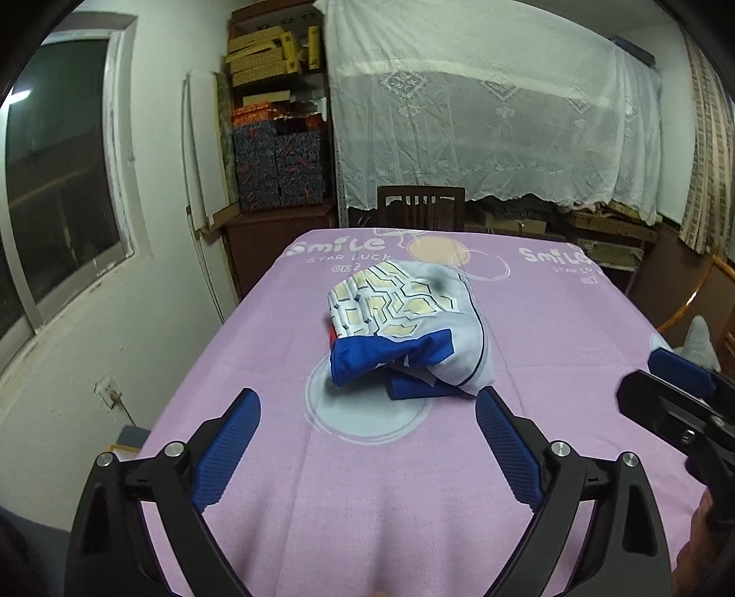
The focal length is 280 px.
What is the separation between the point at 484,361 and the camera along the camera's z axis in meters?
0.30

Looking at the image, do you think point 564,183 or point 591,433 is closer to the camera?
point 591,433

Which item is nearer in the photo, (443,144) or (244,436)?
(244,436)

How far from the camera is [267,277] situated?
585 millimetres

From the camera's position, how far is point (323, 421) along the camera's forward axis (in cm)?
29.3

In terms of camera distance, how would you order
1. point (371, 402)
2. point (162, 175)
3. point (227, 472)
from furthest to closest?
1. point (162, 175)
2. point (371, 402)
3. point (227, 472)

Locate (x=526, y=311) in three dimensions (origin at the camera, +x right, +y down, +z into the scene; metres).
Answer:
(0.288, -0.004, 0.462)

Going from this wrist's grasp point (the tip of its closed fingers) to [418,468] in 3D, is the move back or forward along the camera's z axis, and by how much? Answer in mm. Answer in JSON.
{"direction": "forward", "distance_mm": 113}

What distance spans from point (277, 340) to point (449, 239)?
53.3cm

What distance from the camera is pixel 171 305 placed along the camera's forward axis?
1.04m

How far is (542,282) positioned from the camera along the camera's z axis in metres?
0.55

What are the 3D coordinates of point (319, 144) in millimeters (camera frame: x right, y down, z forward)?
(-249, -848, 1222)

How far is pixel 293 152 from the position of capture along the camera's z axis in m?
1.25

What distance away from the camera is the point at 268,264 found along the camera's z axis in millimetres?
1442

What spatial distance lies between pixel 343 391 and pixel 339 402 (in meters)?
0.02

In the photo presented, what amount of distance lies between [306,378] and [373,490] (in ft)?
0.55

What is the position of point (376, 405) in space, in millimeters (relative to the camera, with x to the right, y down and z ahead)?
(8, 104, 311)

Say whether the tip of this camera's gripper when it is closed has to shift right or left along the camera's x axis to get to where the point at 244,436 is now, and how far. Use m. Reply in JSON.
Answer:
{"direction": "left", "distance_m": 0.046}

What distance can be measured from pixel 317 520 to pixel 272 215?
1409mm

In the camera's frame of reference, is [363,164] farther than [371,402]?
Yes

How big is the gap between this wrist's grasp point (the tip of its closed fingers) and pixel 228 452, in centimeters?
7.1

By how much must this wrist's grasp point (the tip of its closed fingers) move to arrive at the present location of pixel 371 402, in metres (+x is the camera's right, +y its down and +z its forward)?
(0.003, 0.067, 0.185)

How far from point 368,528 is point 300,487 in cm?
7.5

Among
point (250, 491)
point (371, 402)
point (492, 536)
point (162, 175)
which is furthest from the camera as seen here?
point (162, 175)

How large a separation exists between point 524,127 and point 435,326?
1.23 m

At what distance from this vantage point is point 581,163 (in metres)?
0.95

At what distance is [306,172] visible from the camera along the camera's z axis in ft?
4.29
